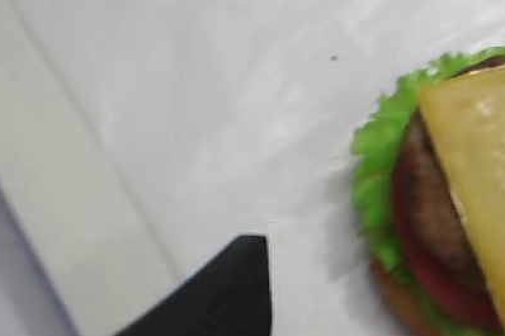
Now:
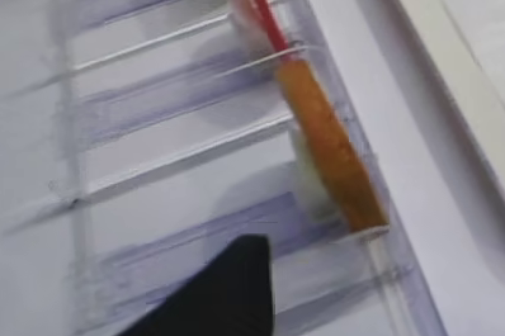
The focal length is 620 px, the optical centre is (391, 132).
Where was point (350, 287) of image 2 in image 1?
out of view
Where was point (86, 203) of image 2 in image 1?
out of view
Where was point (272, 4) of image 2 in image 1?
out of view
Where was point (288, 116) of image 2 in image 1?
out of view
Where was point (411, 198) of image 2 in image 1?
out of view
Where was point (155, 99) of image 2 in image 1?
out of view
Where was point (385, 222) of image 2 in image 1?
out of view
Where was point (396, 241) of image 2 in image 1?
out of view
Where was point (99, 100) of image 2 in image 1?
out of view
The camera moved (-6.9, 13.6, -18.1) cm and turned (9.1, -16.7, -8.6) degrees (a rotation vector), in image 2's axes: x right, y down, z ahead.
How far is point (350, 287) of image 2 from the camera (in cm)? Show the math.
Match in image 1: out of view, so can't triangulate
Estimated depth ≈ 32.9 cm
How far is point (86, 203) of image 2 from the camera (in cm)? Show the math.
Match in image 1: out of view, so can't triangulate
Estimated depth ≈ 37.8 cm
